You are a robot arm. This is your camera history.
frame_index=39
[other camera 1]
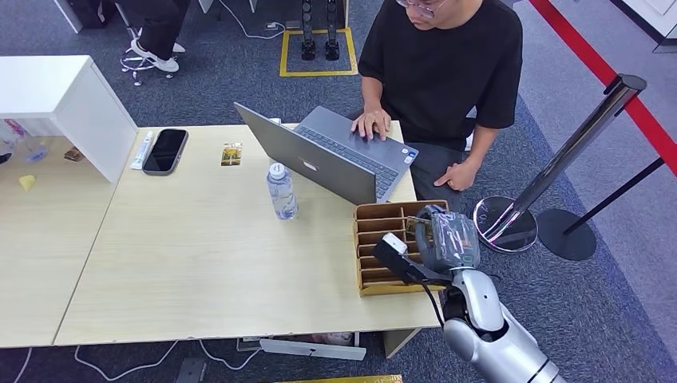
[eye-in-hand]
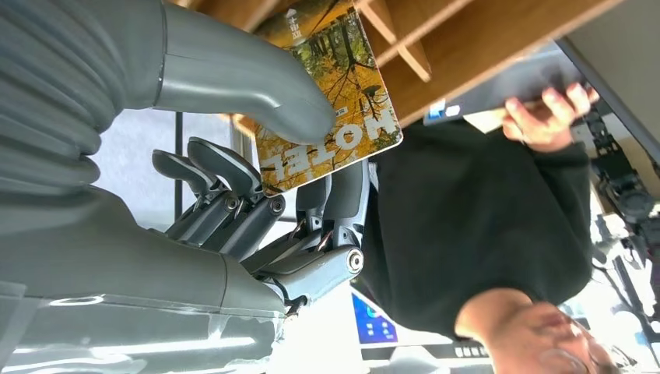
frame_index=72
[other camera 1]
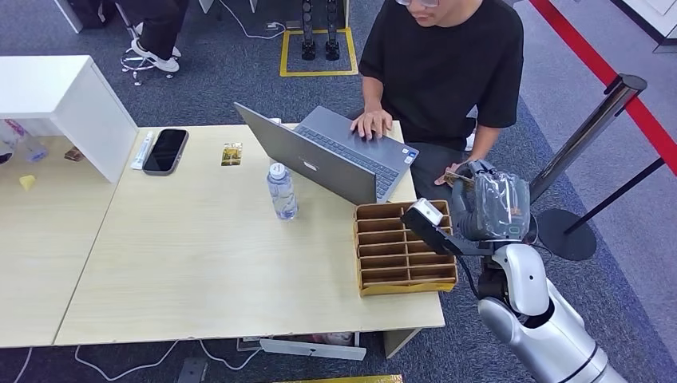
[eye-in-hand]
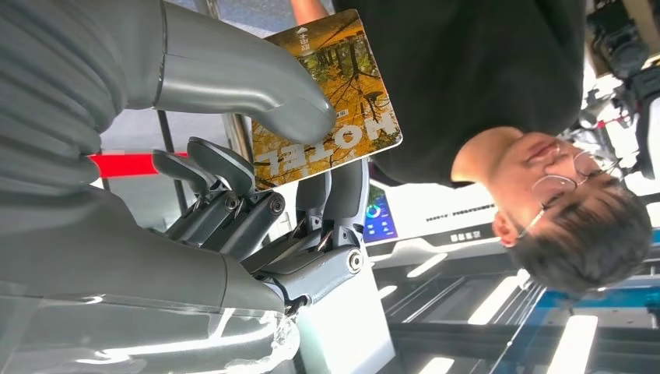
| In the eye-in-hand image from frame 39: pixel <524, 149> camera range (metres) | 0.650 |
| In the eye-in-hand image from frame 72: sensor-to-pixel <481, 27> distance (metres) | 0.580 |
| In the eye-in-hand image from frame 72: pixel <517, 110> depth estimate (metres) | 0.584 |
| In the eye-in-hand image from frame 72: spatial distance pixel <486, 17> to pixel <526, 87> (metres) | 0.141 |
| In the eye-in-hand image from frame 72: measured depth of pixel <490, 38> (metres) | 0.577 |
